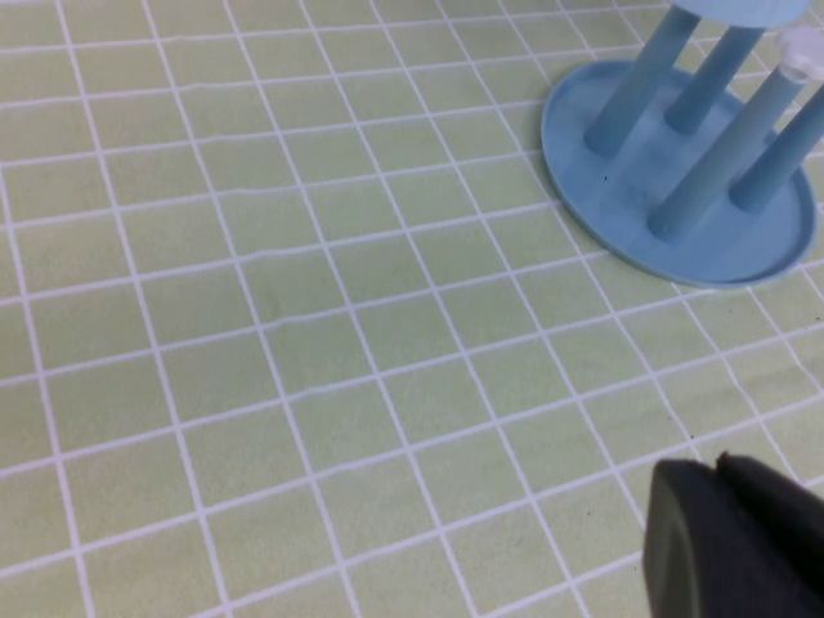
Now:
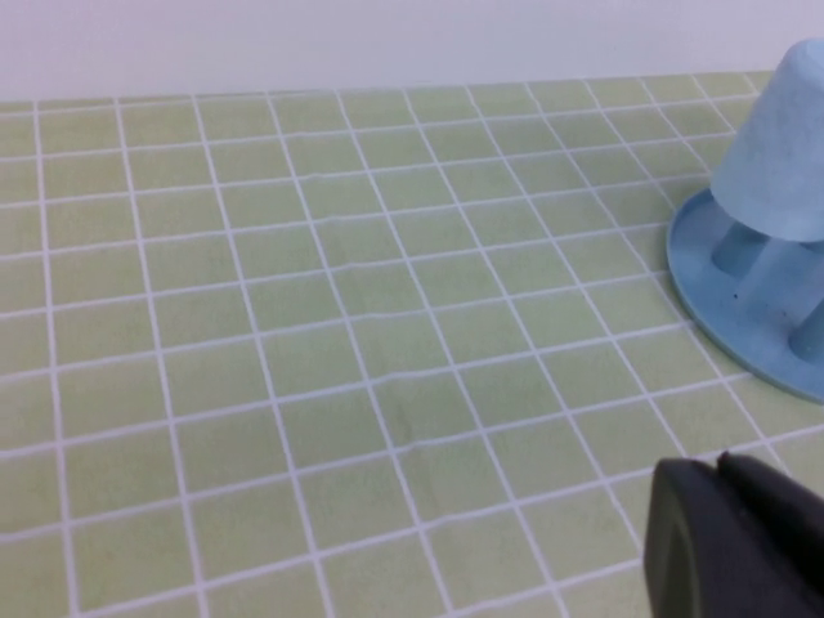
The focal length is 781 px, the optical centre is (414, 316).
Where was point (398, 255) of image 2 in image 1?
[270, 128]
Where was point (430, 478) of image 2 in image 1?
[296, 352]
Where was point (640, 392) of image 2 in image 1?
[504, 269]
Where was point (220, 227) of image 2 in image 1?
[75, 92]
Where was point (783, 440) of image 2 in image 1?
[631, 314]
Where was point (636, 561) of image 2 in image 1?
[487, 425]
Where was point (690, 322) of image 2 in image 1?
[557, 202]
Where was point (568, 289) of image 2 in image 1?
[442, 166]
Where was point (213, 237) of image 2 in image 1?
[67, 103]
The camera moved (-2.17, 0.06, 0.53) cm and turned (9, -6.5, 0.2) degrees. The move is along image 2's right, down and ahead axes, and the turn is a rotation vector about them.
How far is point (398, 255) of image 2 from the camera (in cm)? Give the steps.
In image 1: (270, 128)
Lens distortion: small
With the camera's turn undone = (270, 128) rotated by (-9, 6.5, -0.2) degrees = (362, 256)
Parallax in x = 362 - 398 = -36 px
Pixels from centre = 362 - 414 = -52 px
Depth = (focal length · move right - pixels from centre · move ahead) / parallax = (781 · (-2.17) - (-52) · 0.53) / (-36) = (-1694.77 - (-27.56)) / (-36) = -1667.21 / (-36) = 46.3 cm
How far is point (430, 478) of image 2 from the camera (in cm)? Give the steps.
In image 1: (296, 352)
Lens distortion: small
With the camera's turn undone = (296, 352) rotated by (-9, 6.5, -0.2) degrees = (385, 476)
Parallax in x = 385 - 430 = -45 px
Pixels from centre = 385 - 414 = -29 px
Depth = (focal length · move right - pixels from centre · move ahead) / parallax = (781 · (-2.17) - (-29) · 0.53) / (-45) = (-1694.77 - (-15.37)) / (-45) = -1679.4 / (-45) = 37.3 cm
